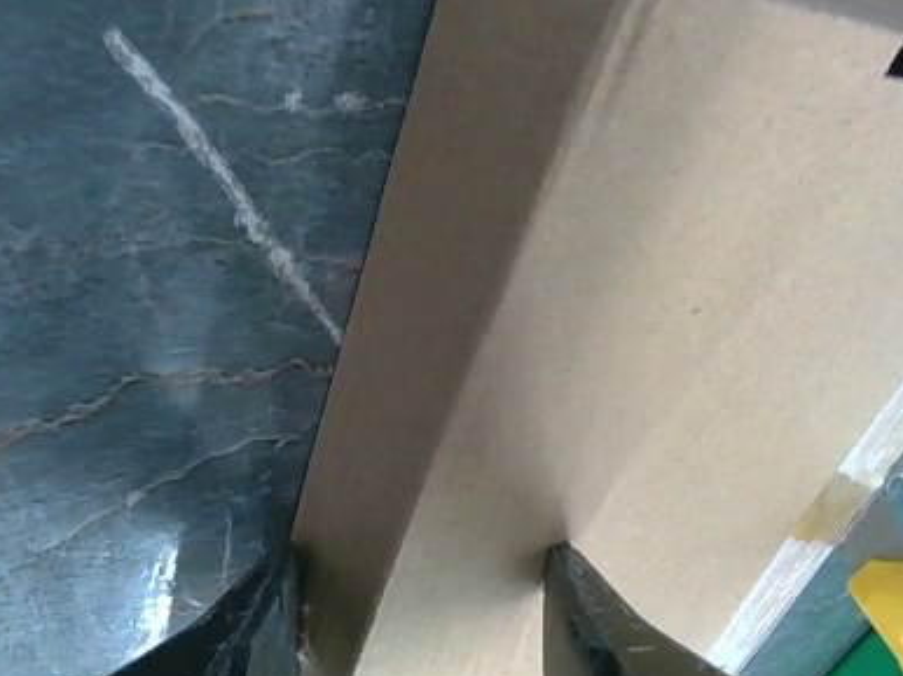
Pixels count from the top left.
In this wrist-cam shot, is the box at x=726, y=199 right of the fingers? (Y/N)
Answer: Y
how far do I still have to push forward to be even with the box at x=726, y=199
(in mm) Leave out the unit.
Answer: 10
